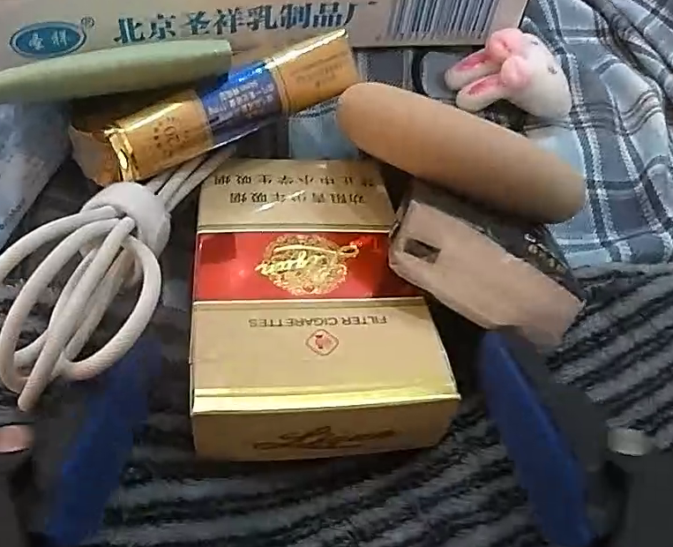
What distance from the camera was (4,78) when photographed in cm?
11.1

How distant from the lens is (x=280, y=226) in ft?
0.433

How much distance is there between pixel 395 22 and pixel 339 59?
61 mm

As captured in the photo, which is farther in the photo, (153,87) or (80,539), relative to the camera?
(153,87)

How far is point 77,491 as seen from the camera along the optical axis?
0.232 ft

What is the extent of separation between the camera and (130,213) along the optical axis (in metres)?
0.115

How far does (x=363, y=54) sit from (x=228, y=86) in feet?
0.322

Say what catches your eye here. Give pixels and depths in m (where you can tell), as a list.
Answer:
- white cable (60, 295)
- green pen (105, 72): 0.122 m
- plush bunny hair tie (512, 76)
- tan case (459, 153): 0.127 m
- gold cigarette pack (317, 333): 0.113 m

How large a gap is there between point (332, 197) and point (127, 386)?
0.072 meters

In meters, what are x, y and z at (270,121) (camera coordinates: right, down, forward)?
(-0.019, -0.043, 0.150)

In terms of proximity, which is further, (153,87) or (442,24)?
(442,24)

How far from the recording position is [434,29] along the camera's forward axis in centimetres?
20.9

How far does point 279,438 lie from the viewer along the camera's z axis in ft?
0.350

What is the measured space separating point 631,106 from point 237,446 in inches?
9.08

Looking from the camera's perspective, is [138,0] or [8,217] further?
[138,0]

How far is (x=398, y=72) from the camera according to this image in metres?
0.218

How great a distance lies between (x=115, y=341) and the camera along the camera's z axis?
0.099 metres

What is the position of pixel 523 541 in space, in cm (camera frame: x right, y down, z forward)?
(3.8, 5.6, 9.7)
